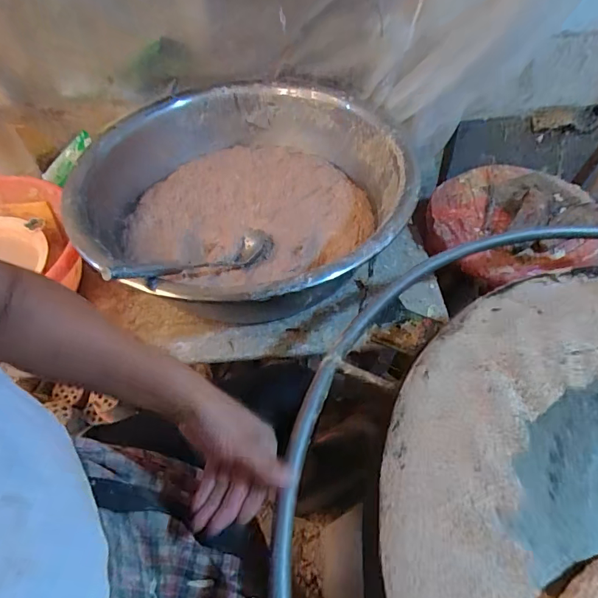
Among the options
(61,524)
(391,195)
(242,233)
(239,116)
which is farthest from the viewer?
(239,116)

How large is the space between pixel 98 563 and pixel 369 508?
34.51 inches

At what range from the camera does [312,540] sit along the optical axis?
1.141 m

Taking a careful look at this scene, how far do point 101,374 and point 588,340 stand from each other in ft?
1.683

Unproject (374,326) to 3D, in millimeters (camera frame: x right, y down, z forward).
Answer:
(128, 46, 758)

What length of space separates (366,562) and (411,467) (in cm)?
69.8

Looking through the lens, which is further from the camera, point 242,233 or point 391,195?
point 242,233

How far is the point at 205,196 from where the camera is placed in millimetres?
946

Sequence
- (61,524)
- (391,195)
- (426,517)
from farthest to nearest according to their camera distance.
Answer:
(391,195) > (426,517) > (61,524)

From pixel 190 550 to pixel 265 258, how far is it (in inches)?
20.56

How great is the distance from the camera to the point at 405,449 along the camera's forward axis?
423mm

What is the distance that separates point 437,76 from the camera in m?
0.850

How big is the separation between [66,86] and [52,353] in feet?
2.808

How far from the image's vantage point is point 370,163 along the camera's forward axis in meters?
0.902

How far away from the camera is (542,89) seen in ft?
3.247

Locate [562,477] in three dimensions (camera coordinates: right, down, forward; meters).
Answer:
(0.237, 0.161, 0.399)

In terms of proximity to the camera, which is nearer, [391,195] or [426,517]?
[426,517]

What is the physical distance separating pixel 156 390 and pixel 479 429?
0.313 metres

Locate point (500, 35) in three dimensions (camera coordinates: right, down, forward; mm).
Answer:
(383, -502, 844)

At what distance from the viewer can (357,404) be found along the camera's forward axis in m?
1.322

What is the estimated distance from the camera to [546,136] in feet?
3.400

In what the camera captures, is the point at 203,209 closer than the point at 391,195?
No

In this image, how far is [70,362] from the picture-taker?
1.380 ft
